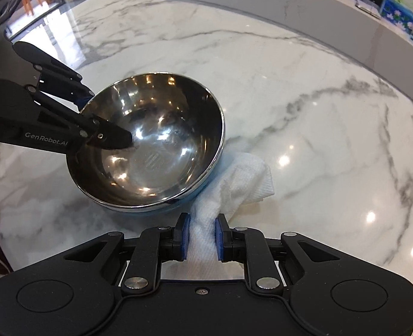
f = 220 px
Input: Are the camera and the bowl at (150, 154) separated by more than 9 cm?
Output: Yes.
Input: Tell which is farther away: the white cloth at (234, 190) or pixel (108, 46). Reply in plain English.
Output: Between the white cloth at (234, 190) and pixel (108, 46), the object deeper in the scene is pixel (108, 46).
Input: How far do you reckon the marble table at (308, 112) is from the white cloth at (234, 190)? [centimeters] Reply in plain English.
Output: The marble table at (308, 112) and the white cloth at (234, 190) are 17.9 cm apart.
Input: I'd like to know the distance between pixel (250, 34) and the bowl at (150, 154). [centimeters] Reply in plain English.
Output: Straight-line distance, pixel (250, 34) to the bowl at (150, 154): 30.6 cm.
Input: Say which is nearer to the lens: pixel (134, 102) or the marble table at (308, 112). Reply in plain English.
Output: Checking pixel (134, 102) against the marble table at (308, 112), the one with less depth is pixel (134, 102).
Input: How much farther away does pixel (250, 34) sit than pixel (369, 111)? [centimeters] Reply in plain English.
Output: The camera's distance to pixel (250, 34) is greater than its distance to pixel (369, 111) by 8.2 cm.
